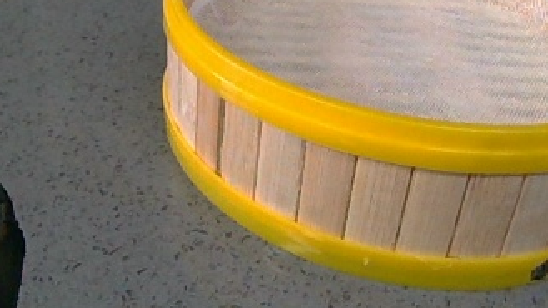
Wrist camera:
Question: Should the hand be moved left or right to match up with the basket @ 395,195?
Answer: Right.

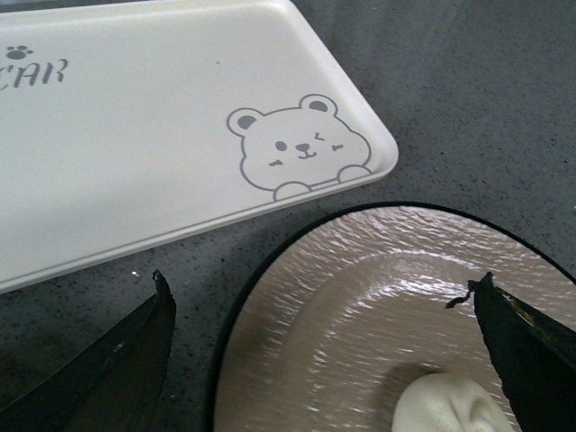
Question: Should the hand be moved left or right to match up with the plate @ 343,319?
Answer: Right.

